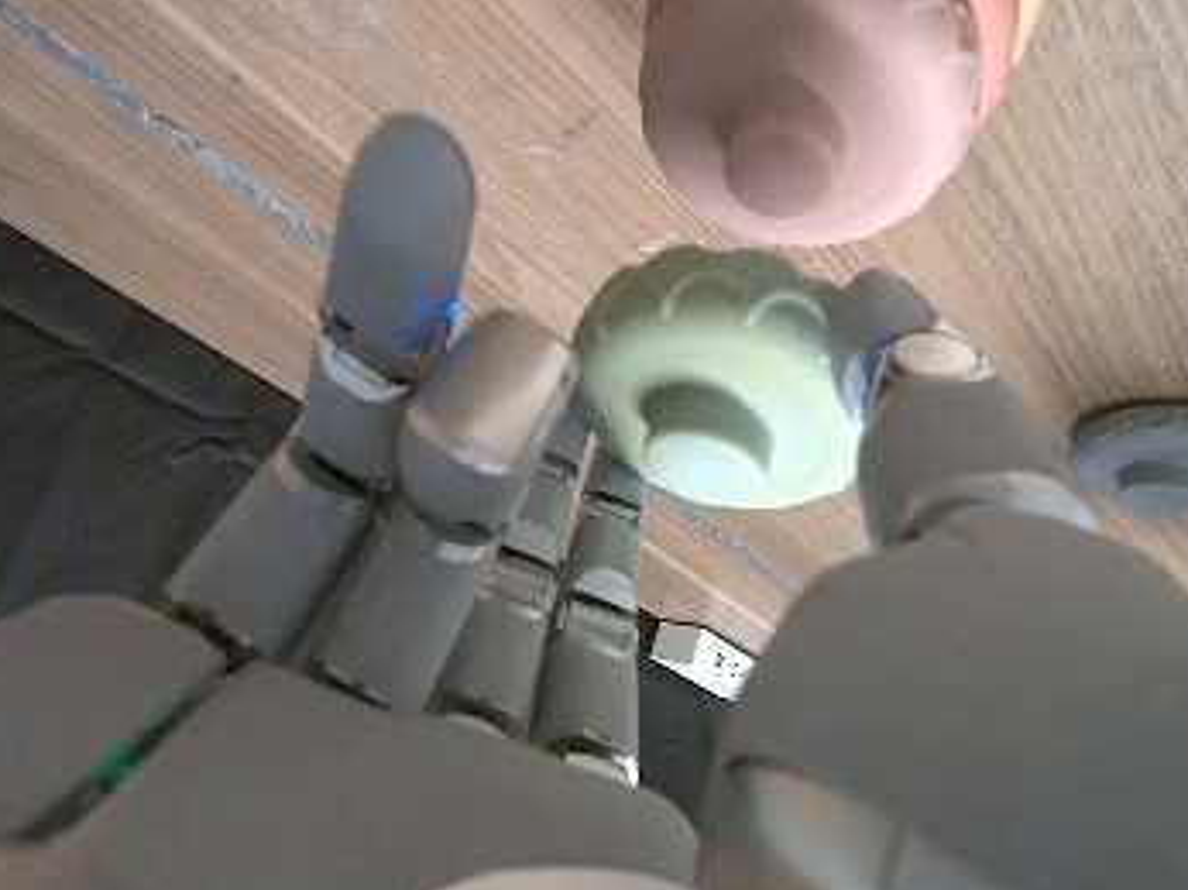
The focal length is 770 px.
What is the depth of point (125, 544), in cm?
56.7
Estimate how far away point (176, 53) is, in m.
0.310
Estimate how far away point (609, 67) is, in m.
0.243
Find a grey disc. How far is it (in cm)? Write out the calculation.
Location: (1155, 458)
Endpoints: (1169, 400), (1169, 517)
Size in the image = 517 − 400 = 117 px
Physical size ≈ 4.5 cm
Distance from the camera = focal length × physical size ÷ size in the image = 770 × 4.5 ÷ 117 = 29.6 cm
